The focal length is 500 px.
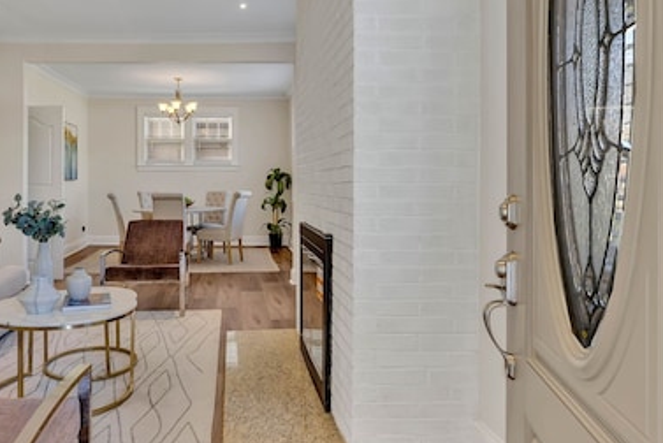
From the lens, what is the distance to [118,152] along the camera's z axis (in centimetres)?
802

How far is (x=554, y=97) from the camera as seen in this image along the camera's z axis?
853 mm

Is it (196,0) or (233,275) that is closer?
(196,0)

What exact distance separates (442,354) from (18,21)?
493 cm

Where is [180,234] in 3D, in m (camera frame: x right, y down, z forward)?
(-1.38, 0.12, 4.40)

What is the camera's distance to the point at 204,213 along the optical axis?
7.76 meters

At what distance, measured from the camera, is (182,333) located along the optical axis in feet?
12.3

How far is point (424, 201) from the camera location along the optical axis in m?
2.18

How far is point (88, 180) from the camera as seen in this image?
25.9 ft

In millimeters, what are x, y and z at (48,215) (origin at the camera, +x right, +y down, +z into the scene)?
(-1549, -31, 2531)

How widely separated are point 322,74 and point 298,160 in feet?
4.15

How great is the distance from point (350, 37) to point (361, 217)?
29.8 inches

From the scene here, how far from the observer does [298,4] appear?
12.0 feet

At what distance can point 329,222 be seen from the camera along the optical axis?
2604 mm

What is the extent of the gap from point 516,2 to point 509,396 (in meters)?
0.74

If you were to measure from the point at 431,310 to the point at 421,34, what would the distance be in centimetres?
115

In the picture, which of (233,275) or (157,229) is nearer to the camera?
(157,229)

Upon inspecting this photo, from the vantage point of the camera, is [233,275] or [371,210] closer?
[371,210]

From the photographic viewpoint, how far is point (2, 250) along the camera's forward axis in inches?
195

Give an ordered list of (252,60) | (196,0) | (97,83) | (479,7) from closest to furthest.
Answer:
(479,7)
(196,0)
(252,60)
(97,83)

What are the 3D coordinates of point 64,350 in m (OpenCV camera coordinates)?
(-1.82, 0.88, 3.22)

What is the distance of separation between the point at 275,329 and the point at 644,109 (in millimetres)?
3574

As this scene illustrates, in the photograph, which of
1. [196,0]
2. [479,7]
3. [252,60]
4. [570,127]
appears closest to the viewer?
[570,127]
